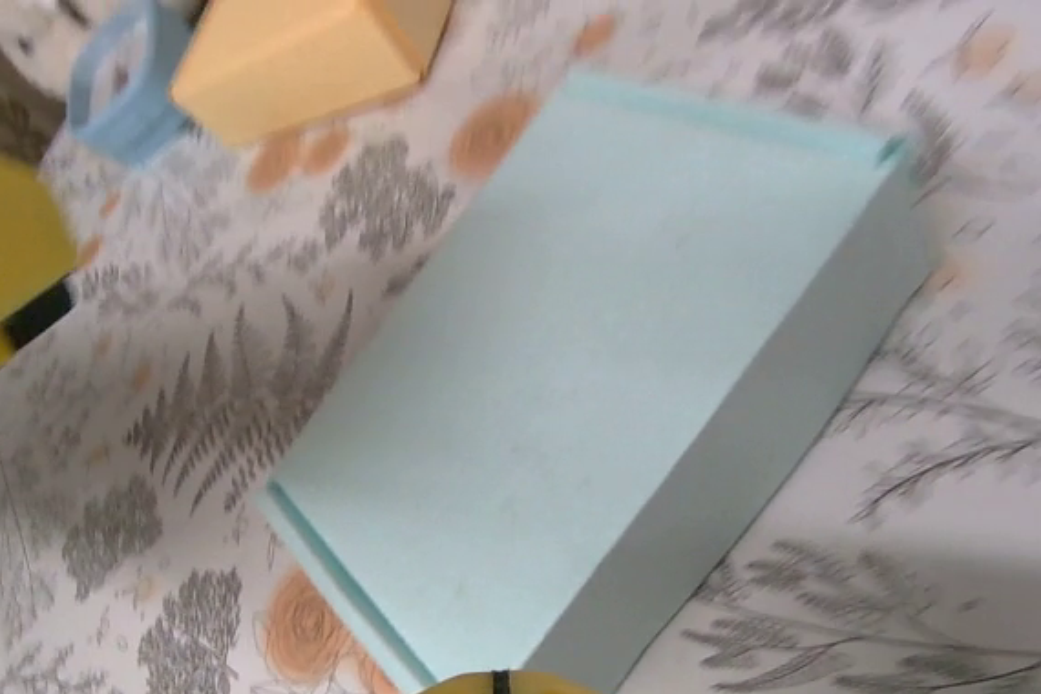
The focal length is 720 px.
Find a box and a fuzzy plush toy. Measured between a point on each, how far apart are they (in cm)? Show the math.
Box: at (654, 305), depth ≈ 15.7 cm
Fuzzy plush toy: at (41, 35), depth ≈ 50.7 cm
Gap across the image ≈ 44.4 cm
Depth gap = 50.7 - 15.7 = 35.0 cm
Total distance = √(gap across the image² + depth gap²) = √(44.4² + 35.0²) = 56.5 cm
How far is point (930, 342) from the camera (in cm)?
16.4
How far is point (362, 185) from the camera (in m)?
0.32
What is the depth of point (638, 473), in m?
0.14
